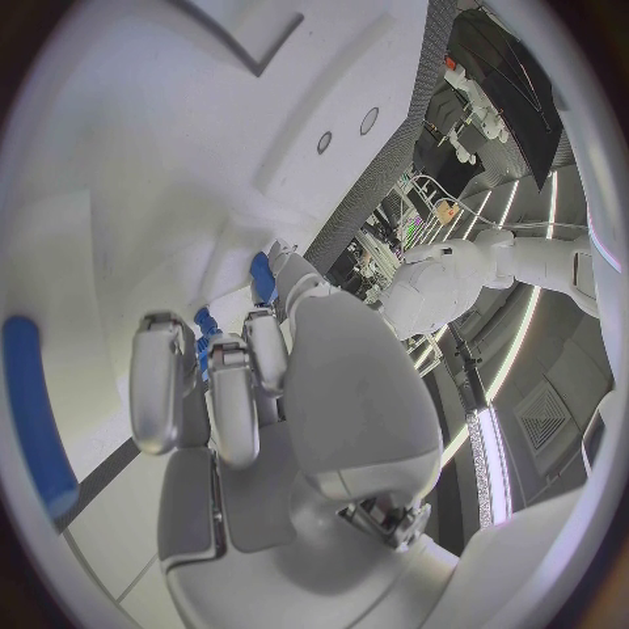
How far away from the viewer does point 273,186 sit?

9.2 centimeters.

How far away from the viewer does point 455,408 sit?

193.7 centimeters.

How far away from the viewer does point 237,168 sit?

6.7 centimeters.

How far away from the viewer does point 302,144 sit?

8.0 centimeters.

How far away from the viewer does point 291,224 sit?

14.4 centimeters.

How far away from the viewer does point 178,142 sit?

3.9 centimeters.

